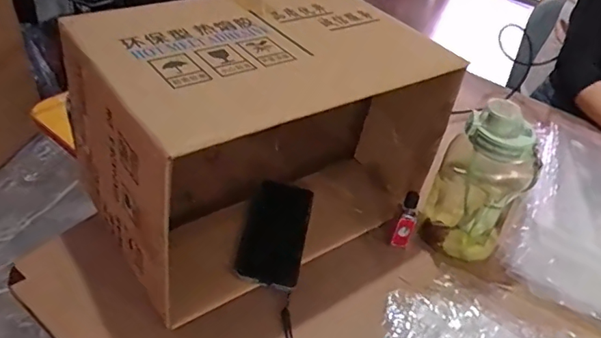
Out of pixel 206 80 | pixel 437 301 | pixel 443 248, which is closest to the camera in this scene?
pixel 206 80

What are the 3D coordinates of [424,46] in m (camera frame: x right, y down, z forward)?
(0.157, -0.154, 0.642)

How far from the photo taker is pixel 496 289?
65.5 cm

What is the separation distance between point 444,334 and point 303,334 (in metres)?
0.160

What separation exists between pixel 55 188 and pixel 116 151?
1.519 meters

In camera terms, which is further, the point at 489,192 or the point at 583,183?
the point at 583,183

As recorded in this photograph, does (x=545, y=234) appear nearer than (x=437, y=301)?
No

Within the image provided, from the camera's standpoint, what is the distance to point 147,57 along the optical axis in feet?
1.679

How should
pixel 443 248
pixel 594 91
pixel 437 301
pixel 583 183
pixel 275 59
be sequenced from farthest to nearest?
1. pixel 594 91
2. pixel 583 183
3. pixel 443 248
4. pixel 437 301
5. pixel 275 59

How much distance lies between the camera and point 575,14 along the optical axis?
108.4cm

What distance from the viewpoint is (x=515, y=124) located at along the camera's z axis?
1.936 feet

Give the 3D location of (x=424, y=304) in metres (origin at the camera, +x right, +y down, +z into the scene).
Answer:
(0.147, 0.162, 0.602)

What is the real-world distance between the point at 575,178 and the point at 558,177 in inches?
0.93

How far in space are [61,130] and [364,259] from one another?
630mm

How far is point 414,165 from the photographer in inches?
28.73

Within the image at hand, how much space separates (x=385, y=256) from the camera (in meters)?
0.667

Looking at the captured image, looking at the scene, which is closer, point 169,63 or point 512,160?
point 169,63

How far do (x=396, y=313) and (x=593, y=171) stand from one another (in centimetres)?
48.8

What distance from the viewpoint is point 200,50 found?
1.777 ft

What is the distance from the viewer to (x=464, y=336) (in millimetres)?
575

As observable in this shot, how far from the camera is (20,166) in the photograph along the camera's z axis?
1.898m

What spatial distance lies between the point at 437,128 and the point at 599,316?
0.299 m

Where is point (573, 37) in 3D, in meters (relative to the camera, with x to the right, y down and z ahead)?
(0.578, -0.278, 1.084)
